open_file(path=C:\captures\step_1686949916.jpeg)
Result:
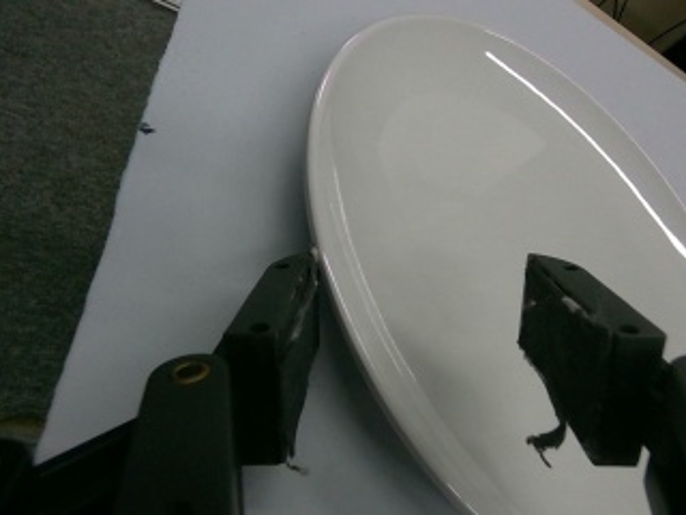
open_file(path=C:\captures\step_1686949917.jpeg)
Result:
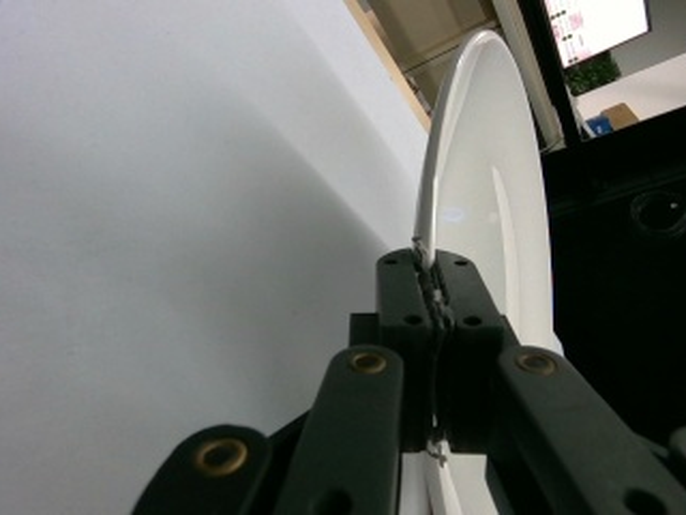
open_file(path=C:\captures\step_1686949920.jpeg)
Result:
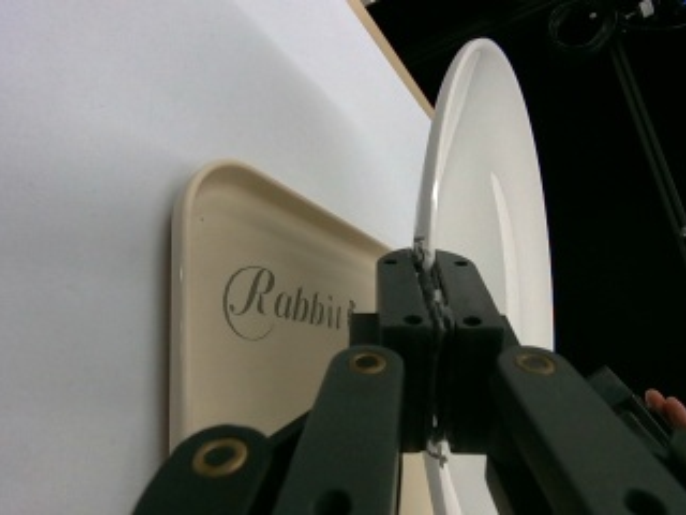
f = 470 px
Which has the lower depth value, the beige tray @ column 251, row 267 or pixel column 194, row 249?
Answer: pixel column 194, row 249
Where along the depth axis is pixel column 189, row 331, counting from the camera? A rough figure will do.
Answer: 150mm
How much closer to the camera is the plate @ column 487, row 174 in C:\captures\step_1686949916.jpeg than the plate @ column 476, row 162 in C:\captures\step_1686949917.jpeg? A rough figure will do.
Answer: 42mm
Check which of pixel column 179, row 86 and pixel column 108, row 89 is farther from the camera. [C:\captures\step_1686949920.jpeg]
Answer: pixel column 179, row 86
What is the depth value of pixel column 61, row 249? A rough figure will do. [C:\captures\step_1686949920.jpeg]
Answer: 132mm
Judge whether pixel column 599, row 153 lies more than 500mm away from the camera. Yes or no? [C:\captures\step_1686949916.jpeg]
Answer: no
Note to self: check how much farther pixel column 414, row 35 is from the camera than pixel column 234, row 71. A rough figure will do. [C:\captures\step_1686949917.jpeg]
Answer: 1217mm
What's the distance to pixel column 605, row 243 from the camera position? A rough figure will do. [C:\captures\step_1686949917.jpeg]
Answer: 1319mm
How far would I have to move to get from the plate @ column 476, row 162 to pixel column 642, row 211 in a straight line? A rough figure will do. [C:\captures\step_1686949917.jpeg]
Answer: 1308mm
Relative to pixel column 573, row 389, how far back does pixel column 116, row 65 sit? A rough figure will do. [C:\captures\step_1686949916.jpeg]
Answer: 703mm
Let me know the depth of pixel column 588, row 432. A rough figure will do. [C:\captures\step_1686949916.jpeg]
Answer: 72mm
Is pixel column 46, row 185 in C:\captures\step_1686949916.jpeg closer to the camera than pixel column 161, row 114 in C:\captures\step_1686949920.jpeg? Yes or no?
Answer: no
